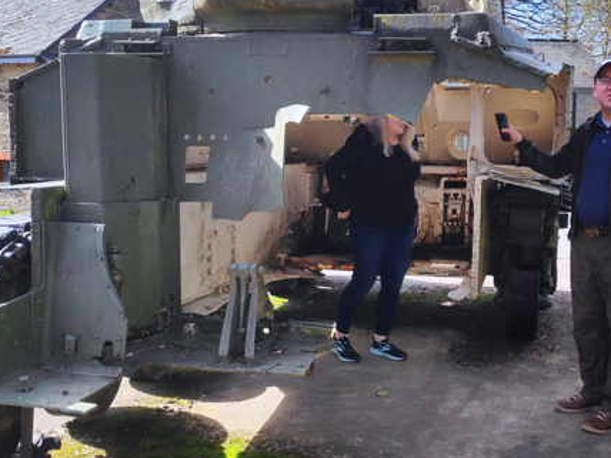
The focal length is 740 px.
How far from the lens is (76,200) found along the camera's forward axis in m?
3.58

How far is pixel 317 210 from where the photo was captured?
24.0 ft

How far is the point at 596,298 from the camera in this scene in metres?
4.23

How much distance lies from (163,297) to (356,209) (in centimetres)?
157

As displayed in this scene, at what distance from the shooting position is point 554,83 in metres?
5.73

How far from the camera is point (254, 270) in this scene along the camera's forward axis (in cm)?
388

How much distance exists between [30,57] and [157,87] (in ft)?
50.9

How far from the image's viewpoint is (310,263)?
6561mm

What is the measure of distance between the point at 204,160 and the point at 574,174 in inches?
90.9

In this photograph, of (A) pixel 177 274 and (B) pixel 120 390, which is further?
(B) pixel 120 390

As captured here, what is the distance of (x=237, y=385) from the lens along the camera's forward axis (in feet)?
16.9

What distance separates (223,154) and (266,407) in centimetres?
174

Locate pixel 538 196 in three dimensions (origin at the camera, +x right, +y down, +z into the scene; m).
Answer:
(1.79, -0.25, 5.52)

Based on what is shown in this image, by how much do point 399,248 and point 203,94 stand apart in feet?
6.27

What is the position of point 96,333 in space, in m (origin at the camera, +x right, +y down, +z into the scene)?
(-0.97, 0.48, 3.53)

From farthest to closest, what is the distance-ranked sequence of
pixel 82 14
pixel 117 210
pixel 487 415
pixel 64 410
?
pixel 82 14 → pixel 487 415 → pixel 117 210 → pixel 64 410

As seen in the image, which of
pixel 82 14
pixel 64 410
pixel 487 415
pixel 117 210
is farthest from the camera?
pixel 82 14

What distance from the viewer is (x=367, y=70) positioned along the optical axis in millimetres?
3866

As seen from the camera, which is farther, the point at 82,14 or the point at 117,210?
the point at 82,14

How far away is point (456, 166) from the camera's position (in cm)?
697

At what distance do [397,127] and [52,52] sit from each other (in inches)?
603

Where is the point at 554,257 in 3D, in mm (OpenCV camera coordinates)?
(2228, 256, 6455)

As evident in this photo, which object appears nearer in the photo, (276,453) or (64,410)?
(64,410)
